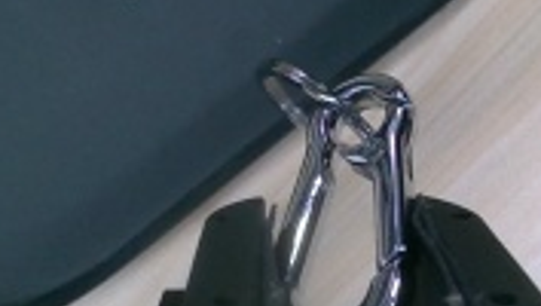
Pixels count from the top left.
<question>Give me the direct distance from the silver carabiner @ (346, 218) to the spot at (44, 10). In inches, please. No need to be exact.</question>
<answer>About 4 in.</answer>
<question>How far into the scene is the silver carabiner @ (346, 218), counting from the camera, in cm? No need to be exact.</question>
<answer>About 21 cm.</answer>
